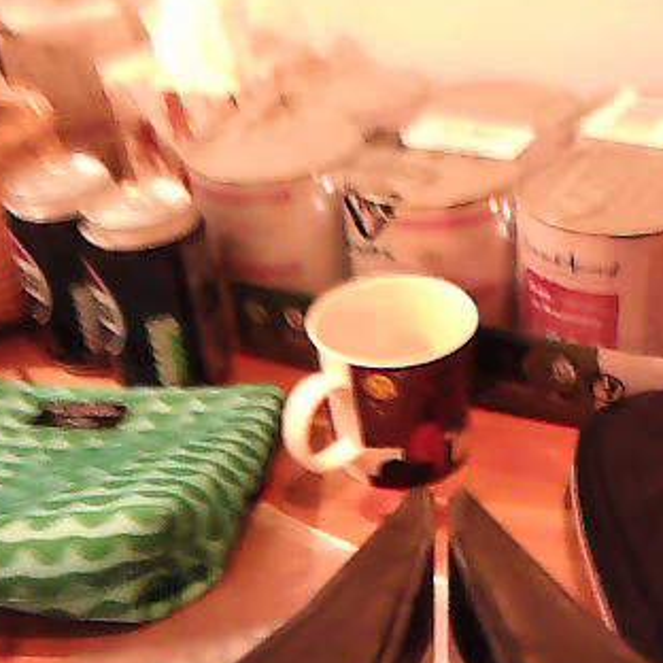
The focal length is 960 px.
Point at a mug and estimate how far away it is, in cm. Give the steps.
Location: (394, 334)
Edge pixels: (370, 481), (388, 274)
Size in the image = √((388 - 370)² + (481 - 274)²) = 208 px
True size ≈ 10.6 cm
Distance = focal length × true size / size in the image = 960 × 10.6 / 208 = 48.9 cm
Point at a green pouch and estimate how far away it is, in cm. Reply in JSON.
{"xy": [73, 519], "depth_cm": 39.3}
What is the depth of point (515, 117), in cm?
57.7
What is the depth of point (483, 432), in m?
0.515
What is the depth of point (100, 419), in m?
0.505
